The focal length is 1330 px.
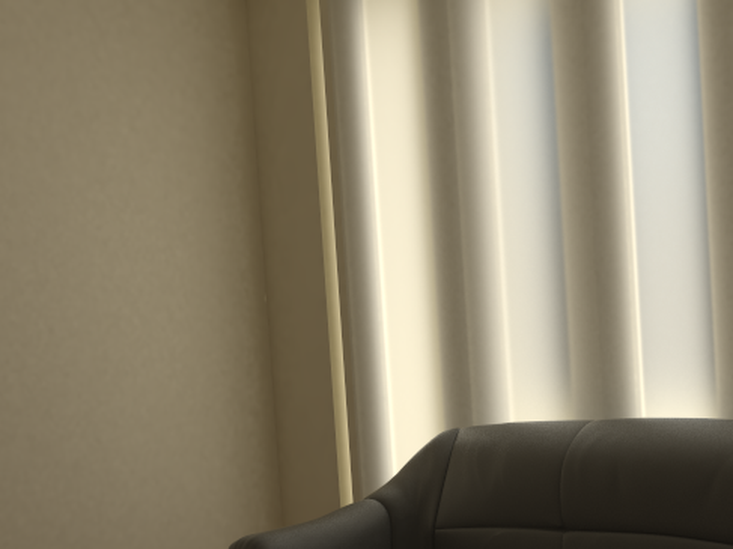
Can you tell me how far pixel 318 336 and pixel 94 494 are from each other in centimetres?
103

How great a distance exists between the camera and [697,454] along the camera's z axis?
11.6ft

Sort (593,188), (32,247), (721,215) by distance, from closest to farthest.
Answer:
(721,215) < (593,188) < (32,247)

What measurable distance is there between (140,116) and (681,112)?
6.67 feet

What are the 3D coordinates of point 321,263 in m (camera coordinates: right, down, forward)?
(-0.17, -0.04, 5.12)

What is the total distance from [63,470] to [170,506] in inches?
19.0

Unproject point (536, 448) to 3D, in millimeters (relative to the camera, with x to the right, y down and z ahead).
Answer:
(507, 520, 3938)

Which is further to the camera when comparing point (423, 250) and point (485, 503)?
point (423, 250)

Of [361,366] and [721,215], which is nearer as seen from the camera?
[721,215]

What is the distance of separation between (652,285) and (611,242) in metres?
0.20

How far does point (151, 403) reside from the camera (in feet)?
16.2

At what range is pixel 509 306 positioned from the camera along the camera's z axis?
175 inches

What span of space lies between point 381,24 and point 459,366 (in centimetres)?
125

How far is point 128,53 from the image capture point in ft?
16.3

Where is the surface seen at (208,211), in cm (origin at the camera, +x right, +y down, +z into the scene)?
(-60, -24, 517)

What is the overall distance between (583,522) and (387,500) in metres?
0.74

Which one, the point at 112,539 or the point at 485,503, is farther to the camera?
the point at 112,539

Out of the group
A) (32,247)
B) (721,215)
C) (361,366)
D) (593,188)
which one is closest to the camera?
(721,215)

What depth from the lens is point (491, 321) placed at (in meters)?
4.51

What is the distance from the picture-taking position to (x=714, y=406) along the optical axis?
12.8 ft

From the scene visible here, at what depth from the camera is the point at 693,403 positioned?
3.96 metres

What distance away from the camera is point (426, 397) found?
474cm

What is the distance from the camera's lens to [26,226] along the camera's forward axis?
4621 millimetres
